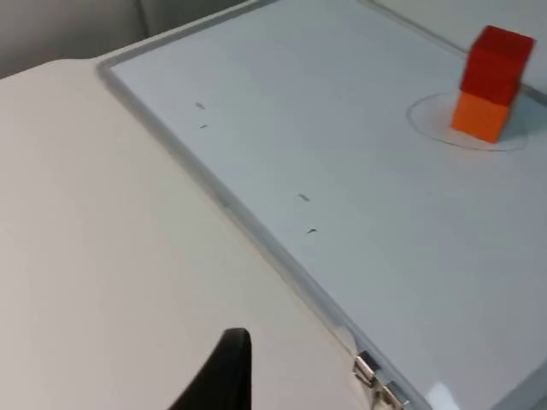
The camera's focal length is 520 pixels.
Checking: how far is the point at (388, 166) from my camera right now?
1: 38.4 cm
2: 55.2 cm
2
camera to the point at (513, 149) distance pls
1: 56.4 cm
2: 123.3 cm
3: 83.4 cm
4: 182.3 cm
1
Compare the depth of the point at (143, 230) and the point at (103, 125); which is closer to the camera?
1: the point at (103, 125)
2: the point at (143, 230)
2
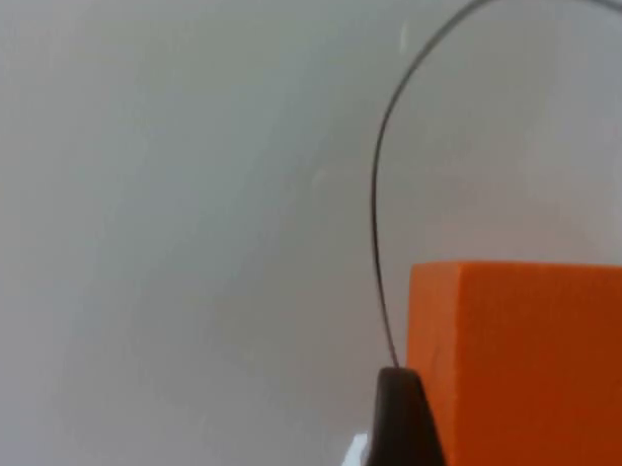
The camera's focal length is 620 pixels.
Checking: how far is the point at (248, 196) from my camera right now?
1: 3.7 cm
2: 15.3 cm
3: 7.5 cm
2
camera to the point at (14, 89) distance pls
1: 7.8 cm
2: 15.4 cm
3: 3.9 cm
2
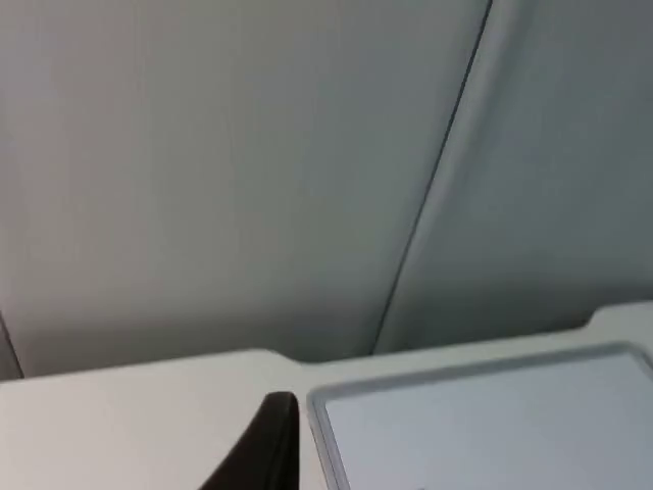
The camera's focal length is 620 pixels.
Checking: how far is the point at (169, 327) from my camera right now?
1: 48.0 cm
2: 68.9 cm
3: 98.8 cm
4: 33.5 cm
2
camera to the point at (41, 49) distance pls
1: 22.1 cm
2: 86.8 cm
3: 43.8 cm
3
